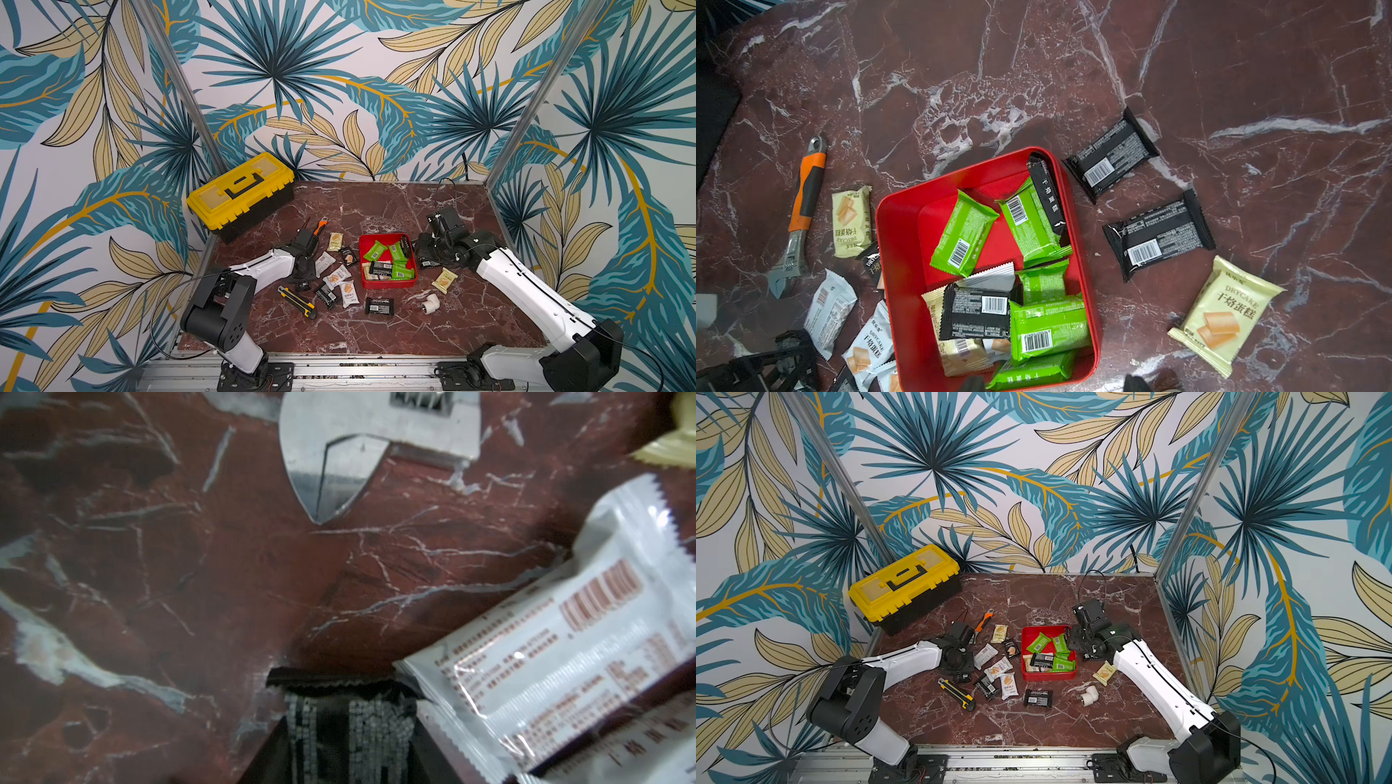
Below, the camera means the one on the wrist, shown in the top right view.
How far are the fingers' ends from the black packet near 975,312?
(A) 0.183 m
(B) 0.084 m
A
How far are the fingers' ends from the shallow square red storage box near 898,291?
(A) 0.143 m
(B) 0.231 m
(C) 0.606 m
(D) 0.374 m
B
